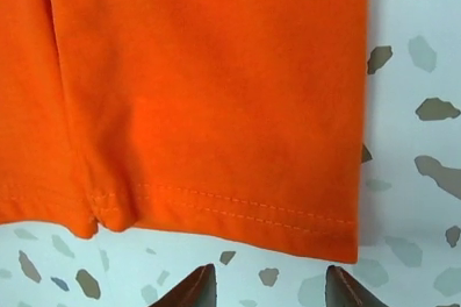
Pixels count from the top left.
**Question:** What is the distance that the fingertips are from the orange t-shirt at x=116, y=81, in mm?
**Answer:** 95 mm

